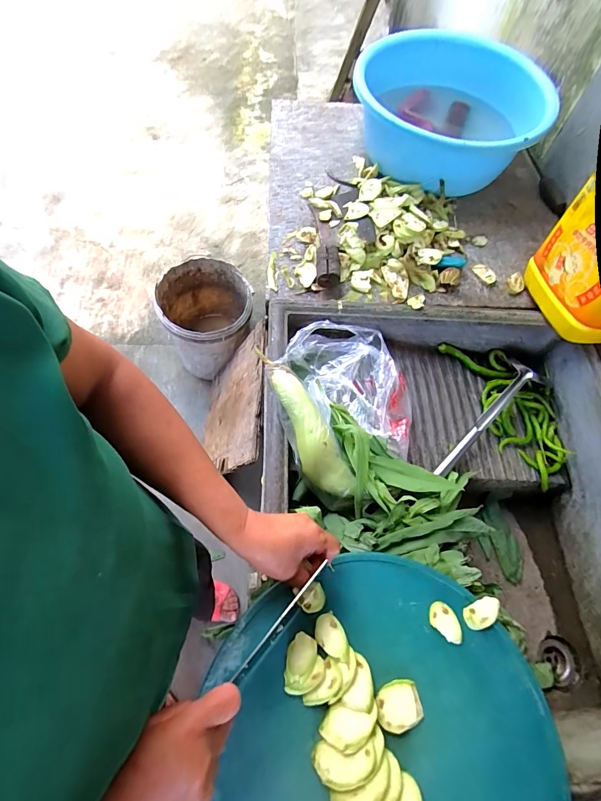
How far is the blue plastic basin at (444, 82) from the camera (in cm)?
76.4
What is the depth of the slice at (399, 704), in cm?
36.3
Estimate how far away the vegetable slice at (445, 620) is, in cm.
40.2
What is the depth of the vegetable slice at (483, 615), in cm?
41.1
